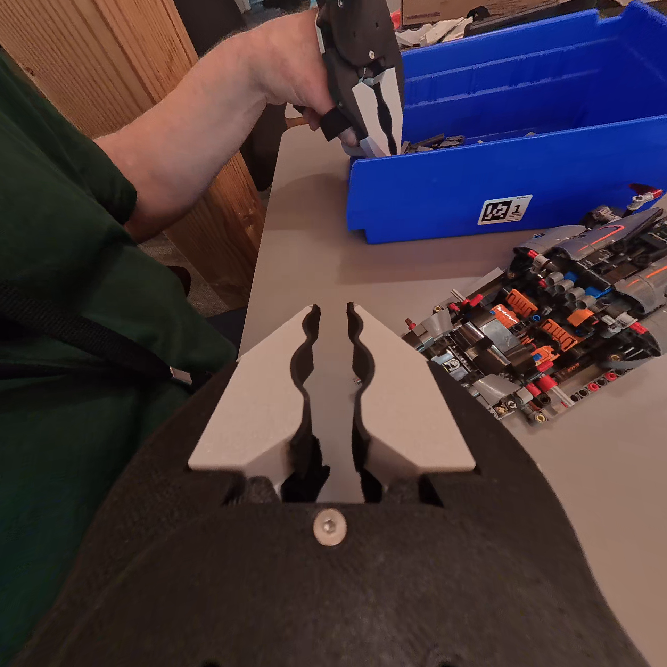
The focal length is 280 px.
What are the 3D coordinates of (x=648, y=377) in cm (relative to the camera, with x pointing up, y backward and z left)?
(-3.3, -20.7, -23.3)

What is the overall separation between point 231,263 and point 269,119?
65.4cm

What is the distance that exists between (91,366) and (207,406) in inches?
6.40

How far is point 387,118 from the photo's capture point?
290mm

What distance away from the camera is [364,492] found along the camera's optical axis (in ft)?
0.671

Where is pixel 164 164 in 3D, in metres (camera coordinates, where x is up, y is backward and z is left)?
(0.196, -0.324, 0.195)

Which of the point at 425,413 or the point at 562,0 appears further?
the point at 562,0

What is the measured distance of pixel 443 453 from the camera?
66 millimetres

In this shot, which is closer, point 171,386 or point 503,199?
point 171,386

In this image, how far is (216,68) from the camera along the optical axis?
288mm

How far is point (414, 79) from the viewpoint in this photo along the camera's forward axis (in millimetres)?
340

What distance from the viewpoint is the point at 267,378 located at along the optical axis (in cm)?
8.7

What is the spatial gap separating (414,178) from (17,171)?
280mm

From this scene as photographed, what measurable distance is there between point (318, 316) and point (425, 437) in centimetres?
8.1

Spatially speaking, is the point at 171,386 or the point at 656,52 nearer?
the point at 171,386

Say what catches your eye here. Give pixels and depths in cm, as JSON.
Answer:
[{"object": "white tag", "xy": [504, 209], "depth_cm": 27.1}, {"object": "grey table", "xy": [306, 252], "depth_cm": 33.9}, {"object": "blue bin", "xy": [505, 173], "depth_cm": 23.4}, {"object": "part-built model", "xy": [541, 332], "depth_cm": 19.6}, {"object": "wooden cabinet", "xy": [108, 72], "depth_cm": 37.0}]

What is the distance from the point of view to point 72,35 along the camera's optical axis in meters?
0.341

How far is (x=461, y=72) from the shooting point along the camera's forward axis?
0.331m
